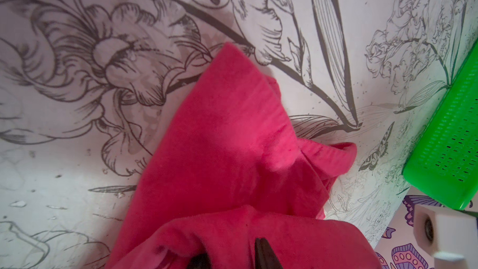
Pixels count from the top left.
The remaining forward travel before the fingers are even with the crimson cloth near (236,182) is 4.7 cm.
